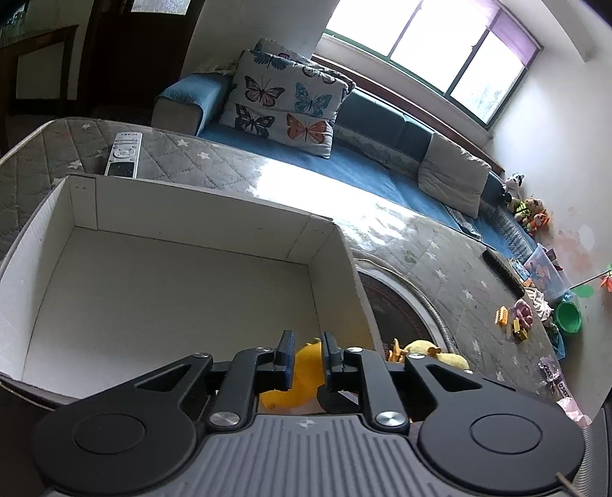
Query: Depth of the quilted table @ (306, 183) from the viewer? No need to be exact.
Result: 46 centimetres
Query: Find which of the point at (349, 158) and the point at (297, 320) lies farther from the camera.
Result: The point at (349, 158)
Query: What depth does the camera see the point at (507, 379) at? No need to be exact.
Result: 35 centimetres
Query: What is the distance between the camera and the point at (283, 206)? No need to be exact.
Result: 26 centimetres
Query: Quick one: depth of the point at (217, 89)? No need to be exact.
Result: 106 centimetres
Query: Camera distance of the point at (539, 179)? No need to be exact.
Result: 174 centimetres
Query: How far is the point at (307, 69) from me, looking through this camera? No need to be exact.
Result: 120 centimetres
